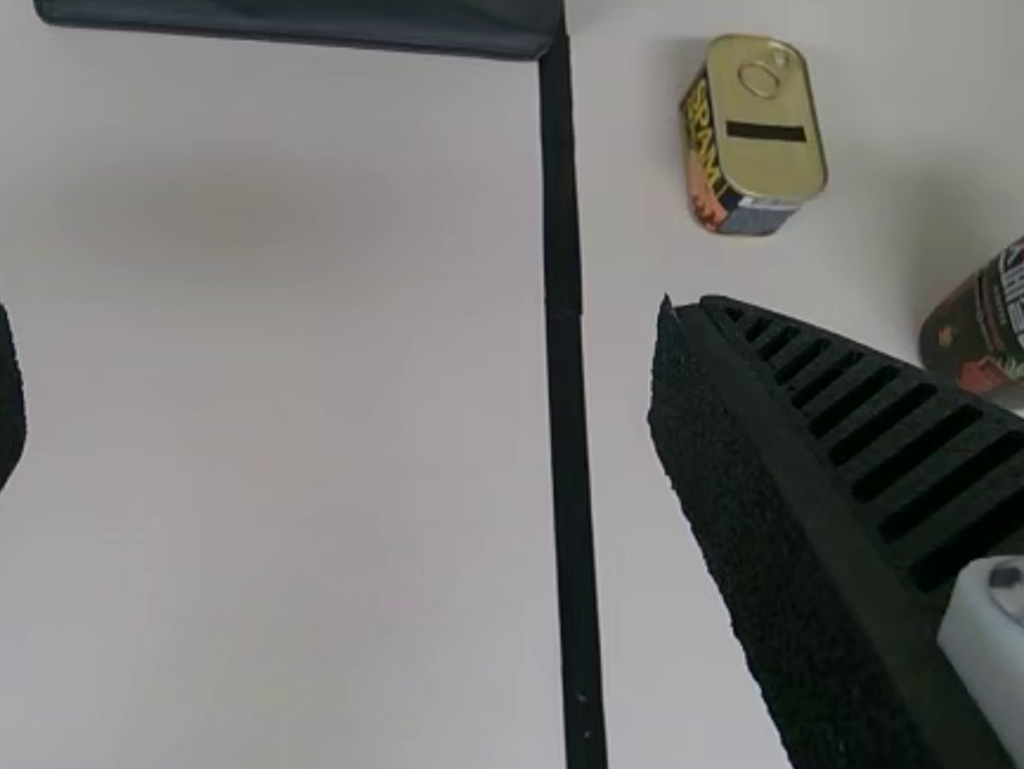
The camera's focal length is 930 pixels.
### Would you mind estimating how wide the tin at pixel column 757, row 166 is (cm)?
6.5 centimeters

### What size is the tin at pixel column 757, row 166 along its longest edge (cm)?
10.8 centimeters

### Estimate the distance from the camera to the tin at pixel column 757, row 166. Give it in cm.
46.5 centimeters

